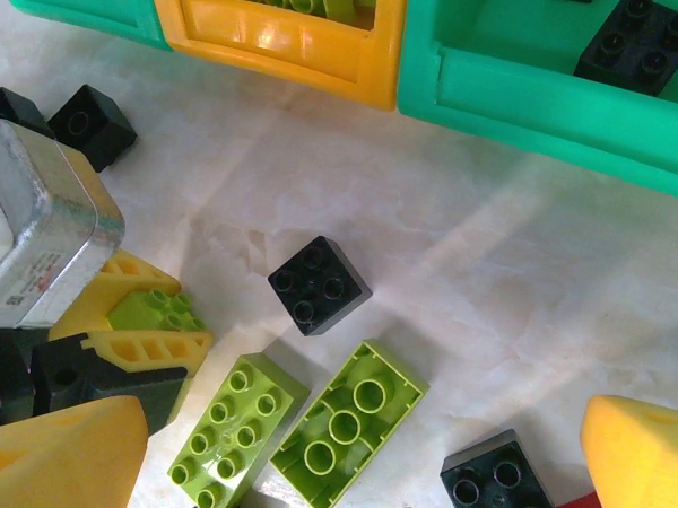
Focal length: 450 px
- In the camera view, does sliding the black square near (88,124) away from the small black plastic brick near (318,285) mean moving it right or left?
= left
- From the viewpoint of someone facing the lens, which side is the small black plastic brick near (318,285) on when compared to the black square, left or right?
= left
